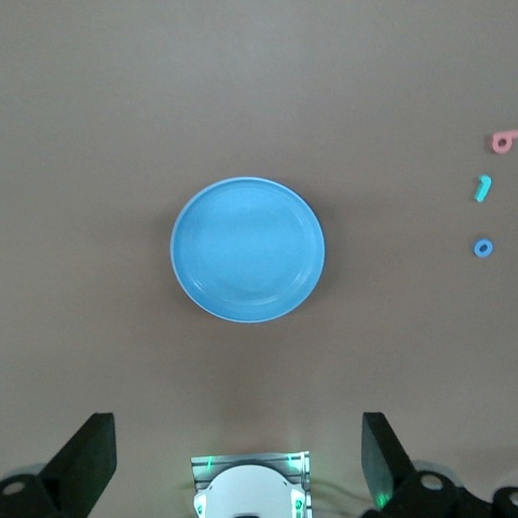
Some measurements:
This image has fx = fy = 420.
1. Please say distance from gripper finger tip until the round mid-blue shallow plate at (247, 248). Measure in centimetres. No need to be exact.
40 cm
